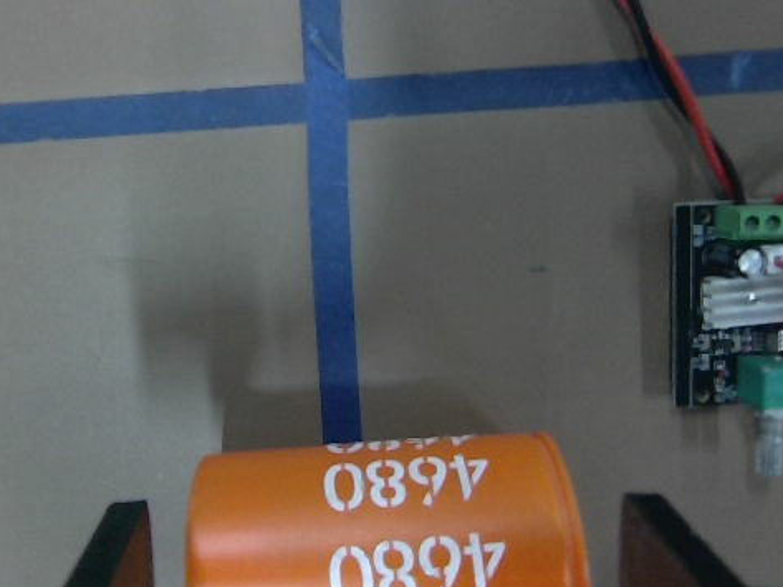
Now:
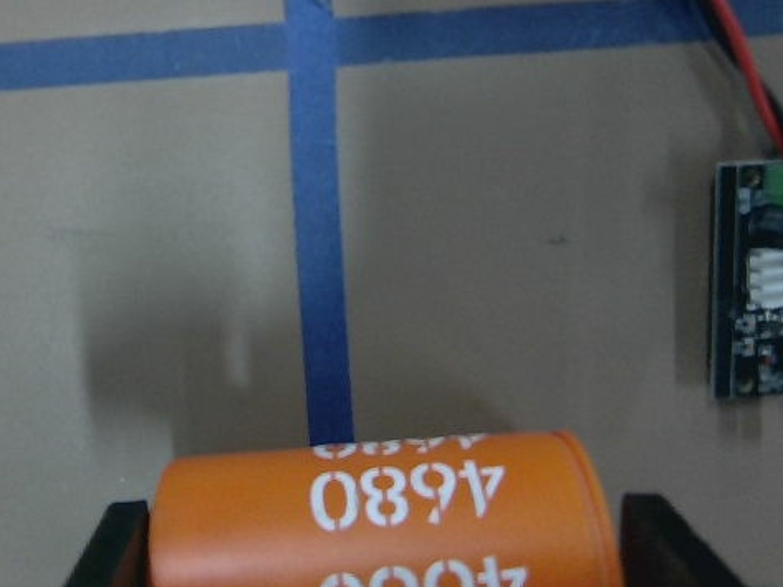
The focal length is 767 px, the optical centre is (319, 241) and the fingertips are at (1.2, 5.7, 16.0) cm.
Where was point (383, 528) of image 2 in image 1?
[385, 509]
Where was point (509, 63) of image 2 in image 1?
[495, 118]
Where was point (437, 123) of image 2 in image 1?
[434, 168]
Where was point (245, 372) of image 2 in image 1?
[268, 381]
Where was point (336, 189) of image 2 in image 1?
[348, 223]
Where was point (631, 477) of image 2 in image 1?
[606, 475]
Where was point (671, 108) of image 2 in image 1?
[634, 156]
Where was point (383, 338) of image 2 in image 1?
[387, 353]
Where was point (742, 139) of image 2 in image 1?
[696, 183]
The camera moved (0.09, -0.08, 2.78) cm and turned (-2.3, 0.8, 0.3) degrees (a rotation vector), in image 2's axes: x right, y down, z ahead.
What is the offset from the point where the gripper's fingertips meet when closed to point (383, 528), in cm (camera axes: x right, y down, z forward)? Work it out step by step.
In image 1: (385, 509)
Lens distortion: small
With the camera's turn undone = (385, 509) rotated by (2.3, -0.8, -0.3) degrees = (375, 474)
Parallax in y = 474 - 528 = -54 px
Pixels from centre = 474 - 241 = 233 px
Depth = (focal length * move down - pixels from centre * move ahead) / parallax = (767 * (-0.08) - 233 * 2.78) / (-54) = (-61.36 - 647.74) / (-54) = -709.1 / (-54) = 13.1 cm
Right of the camera = (x - centre x) * depth / focal length = (383 - 319) * 13.1 / 767 = 1.1 cm
Down from the camera = (y - centre y) * depth / focal length = (528 - 241) * 13.1 / 767 = 4.9 cm
Offset = (right, down, depth) - fingertips = (1.1, 4.9, 13.1) - (1.2, 5.7, 16.0) = (-0.1, -0.8, -2.9) cm
Would closing now pinch that exact spot? maybe
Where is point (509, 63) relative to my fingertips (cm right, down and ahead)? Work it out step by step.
In image 1: (495, 118)
Lens distortion: small
With the camera's turn undone = (495, 118) rotated by (2.3, -0.8, -0.3) degrees = (484, 86)
Parallax in x = 484 - 509 = -25 px
Pixels from centre = 484 - 319 = 165 px
Depth = (focal length * move right - pixels from centre * move ahead) / parallax = (767 * 0.09 - 165 * 2.78) / (-25) = (69.03 - 458.7) / (-25) = -389.67 / (-25) = 15.6 cm
Right of the camera = (x - centre x) * depth / focal length = (509 - 319) * 15.6 / 767 = 3.9 cm
Down from the camera = (y - centre y) * depth / focal length = (63 - 241) * 15.6 / 767 = -3.6 cm
Offset = (right, down, depth) - fingertips = (3.9, -3.6, 15.6) - (1.2, 5.7, 16.0) = (2.7, -9.3, -0.4) cm
Would closing now pinch that exact spot? no
